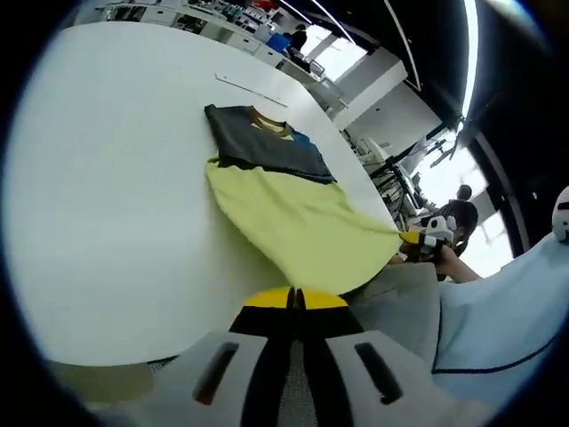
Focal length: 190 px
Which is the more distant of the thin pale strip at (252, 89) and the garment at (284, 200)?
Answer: The thin pale strip.
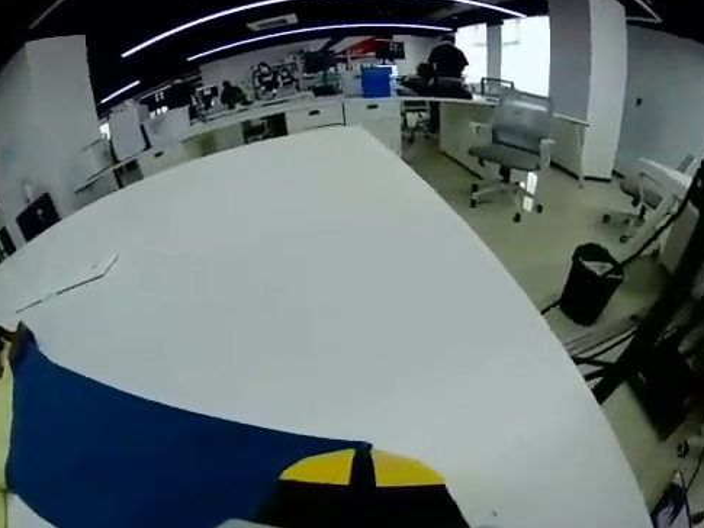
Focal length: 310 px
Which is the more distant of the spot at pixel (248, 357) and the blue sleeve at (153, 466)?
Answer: The spot at pixel (248, 357).
